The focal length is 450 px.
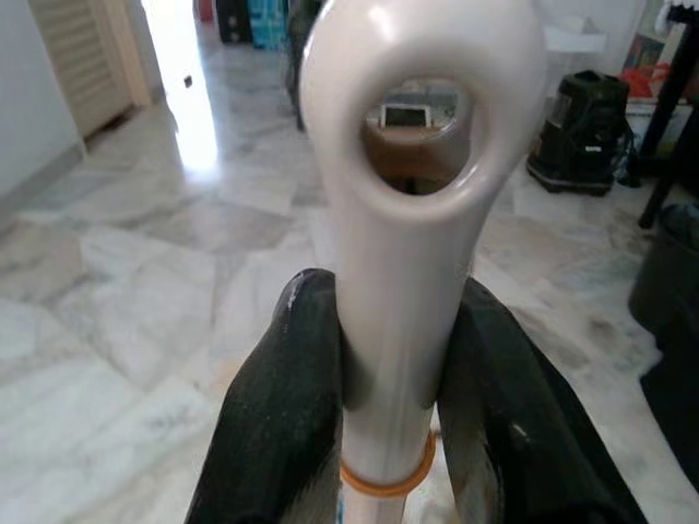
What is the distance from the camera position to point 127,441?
35.61 inches

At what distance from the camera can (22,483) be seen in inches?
33.26

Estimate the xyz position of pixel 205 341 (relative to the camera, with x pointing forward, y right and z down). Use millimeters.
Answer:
(1117, -370, 203)

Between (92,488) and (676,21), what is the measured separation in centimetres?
209.7

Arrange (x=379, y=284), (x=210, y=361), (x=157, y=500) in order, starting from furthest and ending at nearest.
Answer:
(x=210, y=361) → (x=157, y=500) → (x=379, y=284)

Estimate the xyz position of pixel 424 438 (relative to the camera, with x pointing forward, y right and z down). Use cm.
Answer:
(9.8, 1.6, 3.9)

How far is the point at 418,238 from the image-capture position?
0.06 meters

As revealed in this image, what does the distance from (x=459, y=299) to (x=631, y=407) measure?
1.13 m

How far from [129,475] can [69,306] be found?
575 mm

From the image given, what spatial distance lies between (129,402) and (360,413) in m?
1.05

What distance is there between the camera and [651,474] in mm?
869

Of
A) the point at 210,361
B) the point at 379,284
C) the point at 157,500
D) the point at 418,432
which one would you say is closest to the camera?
the point at 379,284

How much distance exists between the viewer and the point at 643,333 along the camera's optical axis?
1159 mm

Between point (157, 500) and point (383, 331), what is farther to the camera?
point (157, 500)

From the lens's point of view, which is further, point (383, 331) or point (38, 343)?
point (38, 343)

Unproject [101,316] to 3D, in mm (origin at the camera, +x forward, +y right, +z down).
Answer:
(1183, -671, 149)

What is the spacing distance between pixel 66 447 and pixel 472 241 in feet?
3.57

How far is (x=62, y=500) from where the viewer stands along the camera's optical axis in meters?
0.82

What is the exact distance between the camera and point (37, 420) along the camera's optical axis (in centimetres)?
93.8

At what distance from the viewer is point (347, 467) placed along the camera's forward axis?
10.1 centimetres

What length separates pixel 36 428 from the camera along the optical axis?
92.5 cm

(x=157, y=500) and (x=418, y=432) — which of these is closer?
(x=418, y=432)

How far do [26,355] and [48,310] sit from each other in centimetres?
16.2
